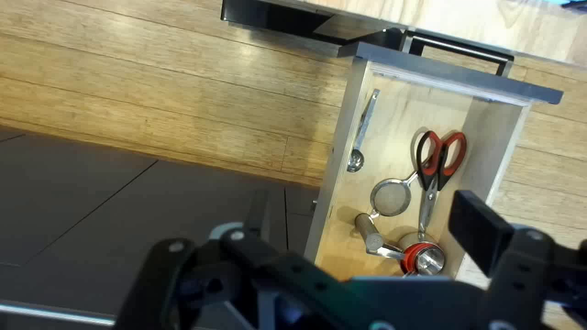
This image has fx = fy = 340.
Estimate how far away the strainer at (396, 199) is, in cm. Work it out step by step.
Physical size ≈ 7.2 cm
Endpoints: (391, 178), (400, 213)
Size in pixels = √((400 − 391)² + (213 − 178)²) = 36 px
Depth = focal length × physical size ÷ size in pixels = 340 × 7.2 ÷ 36 = 68.0 cm
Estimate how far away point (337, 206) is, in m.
0.64
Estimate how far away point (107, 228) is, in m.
0.66
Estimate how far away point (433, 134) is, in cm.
58.7
